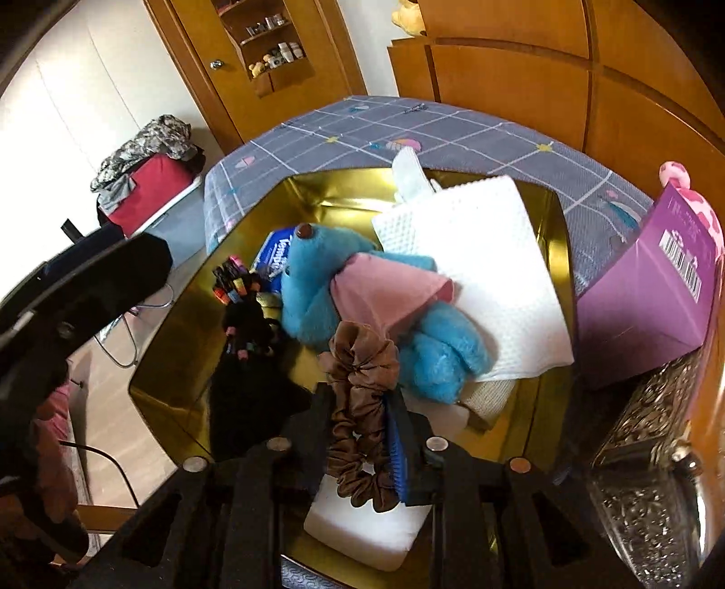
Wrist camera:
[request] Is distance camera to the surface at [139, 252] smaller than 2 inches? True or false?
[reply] false
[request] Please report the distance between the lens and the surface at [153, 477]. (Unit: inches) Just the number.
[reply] 29.9
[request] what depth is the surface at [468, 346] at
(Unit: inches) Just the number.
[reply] 4.5
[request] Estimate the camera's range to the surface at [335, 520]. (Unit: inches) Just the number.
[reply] 4.8
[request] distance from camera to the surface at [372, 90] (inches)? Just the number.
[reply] 57.2
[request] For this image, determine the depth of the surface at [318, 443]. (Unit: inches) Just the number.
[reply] 3.1
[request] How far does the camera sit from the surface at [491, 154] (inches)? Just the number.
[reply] 12.2
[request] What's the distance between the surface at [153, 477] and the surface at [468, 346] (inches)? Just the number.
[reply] 49.8
